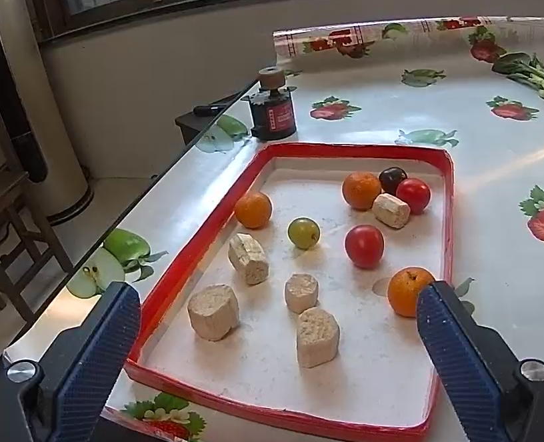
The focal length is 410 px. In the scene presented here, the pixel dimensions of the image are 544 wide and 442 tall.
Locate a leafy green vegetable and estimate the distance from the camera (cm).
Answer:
[532, 75], 54.8 cm

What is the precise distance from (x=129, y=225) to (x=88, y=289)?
85 mm

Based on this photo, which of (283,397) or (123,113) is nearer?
(283,397)

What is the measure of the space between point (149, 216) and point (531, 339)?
362 millimetres

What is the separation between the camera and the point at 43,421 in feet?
0.21

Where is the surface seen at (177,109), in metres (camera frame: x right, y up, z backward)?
(-0.442, 0.512, -1.830)

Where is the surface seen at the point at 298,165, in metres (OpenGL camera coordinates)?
(0.030, 0.063, -0.463)

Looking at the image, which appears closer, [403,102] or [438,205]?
[438,205]

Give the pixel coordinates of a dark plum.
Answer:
(392, 179)

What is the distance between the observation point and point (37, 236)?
1.56 meters

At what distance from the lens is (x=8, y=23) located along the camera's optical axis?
1.43 m

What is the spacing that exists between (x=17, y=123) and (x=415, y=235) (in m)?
1.91

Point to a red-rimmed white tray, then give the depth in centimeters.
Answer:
[159, 292], 30.2 centimeters

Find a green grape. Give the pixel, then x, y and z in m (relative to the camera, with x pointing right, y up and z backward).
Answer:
[303,233], at (0.026, -0.011, -0.345)

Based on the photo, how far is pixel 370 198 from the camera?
366 mm

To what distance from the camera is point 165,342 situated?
0.29 meters

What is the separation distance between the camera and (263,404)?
24.1 cm

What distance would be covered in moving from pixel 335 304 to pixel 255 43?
146.5 centimetres

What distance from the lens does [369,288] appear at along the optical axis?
304 millimetres

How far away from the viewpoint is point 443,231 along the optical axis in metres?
0.34

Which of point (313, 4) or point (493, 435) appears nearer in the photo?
point (493, 435)
